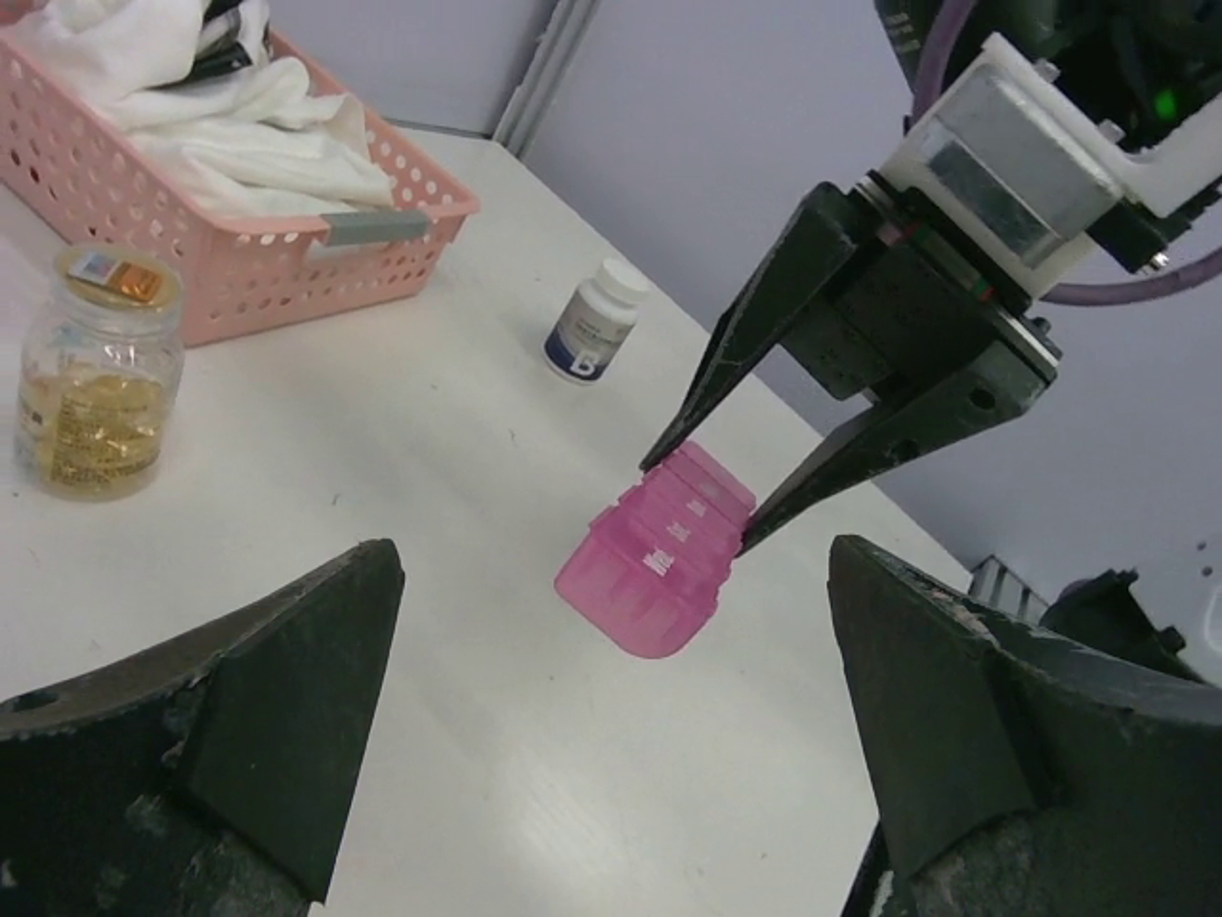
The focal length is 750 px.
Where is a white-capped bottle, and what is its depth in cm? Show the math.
Pixel: (596, 323)
Edge pixels: (563, 373), (631, 267)
Apparent span = √((631 − 563)² + (373 − 267)²) = 126 px
Actual span ≈ 9.2 cm
Distance from the camera = focal length × actual span / apparent span = 750 × 9.2 / 126 = 54.8 cm
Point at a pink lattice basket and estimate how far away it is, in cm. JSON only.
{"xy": [256, 276], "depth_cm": 38.0}
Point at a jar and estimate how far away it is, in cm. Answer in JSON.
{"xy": [104, 344], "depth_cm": 25.8}
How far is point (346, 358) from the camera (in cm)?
44.6
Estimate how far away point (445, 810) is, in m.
0.285
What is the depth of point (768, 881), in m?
0.340
